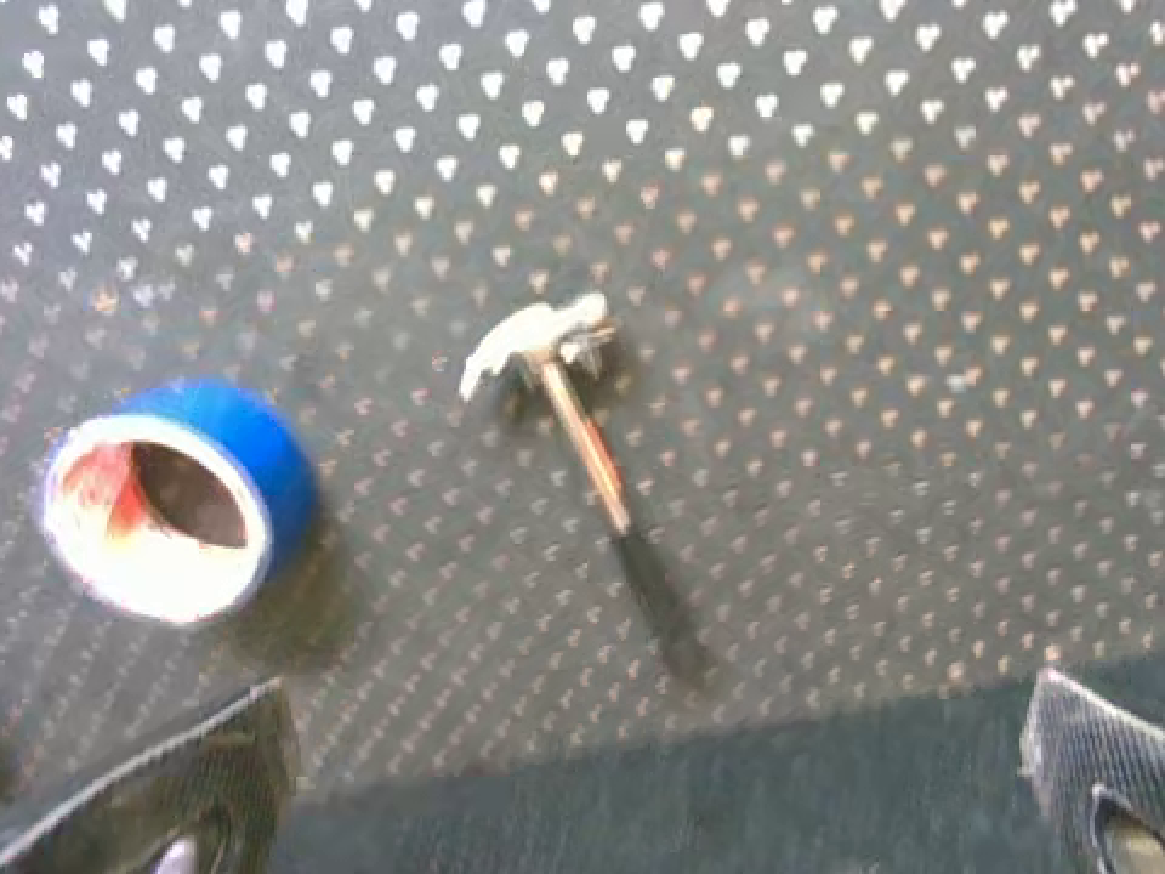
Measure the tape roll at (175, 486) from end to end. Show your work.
Actual size ~ 9.2 cm
Opposite edges: (127, 403), (233, 608)
Size in pixels = sqrt((233 - 127)**2 + (608 - 403)**2) = 231 px
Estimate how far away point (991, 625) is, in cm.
40.6
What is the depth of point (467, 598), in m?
0.39
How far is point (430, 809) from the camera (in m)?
0.42
